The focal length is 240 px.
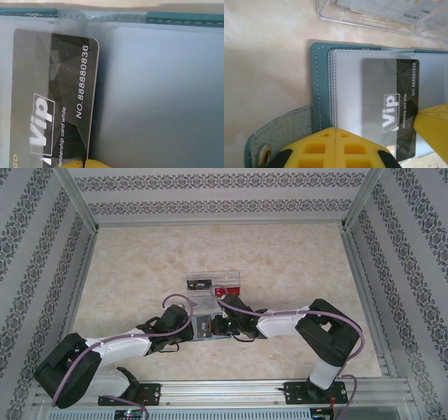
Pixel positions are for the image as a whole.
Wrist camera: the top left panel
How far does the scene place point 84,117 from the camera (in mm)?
90

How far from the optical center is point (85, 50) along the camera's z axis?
3.40 inches

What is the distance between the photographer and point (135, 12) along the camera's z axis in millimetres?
91

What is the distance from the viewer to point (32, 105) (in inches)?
4.22

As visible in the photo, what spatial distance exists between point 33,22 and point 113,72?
0.153 feet

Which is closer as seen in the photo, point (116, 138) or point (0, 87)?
point (116, 138)

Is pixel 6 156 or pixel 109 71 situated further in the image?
pixel 6 156

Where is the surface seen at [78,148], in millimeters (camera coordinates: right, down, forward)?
(-13, 25, 93)

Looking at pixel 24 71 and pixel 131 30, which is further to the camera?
pixel 24 71

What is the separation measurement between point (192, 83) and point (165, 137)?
19 mm

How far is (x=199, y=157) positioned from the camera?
0.239 ft

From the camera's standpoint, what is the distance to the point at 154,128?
3.11 inches

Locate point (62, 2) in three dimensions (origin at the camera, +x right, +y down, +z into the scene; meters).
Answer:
(-0.023, -0.038, 0.108)

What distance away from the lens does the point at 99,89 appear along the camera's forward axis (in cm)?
8.7

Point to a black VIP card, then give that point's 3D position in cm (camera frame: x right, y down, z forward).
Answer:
(49, 111), at (-2.7, 1.2, 10.0)

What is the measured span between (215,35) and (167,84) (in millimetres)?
19

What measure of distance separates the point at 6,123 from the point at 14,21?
0.05 meters

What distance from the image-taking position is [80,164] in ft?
0.28
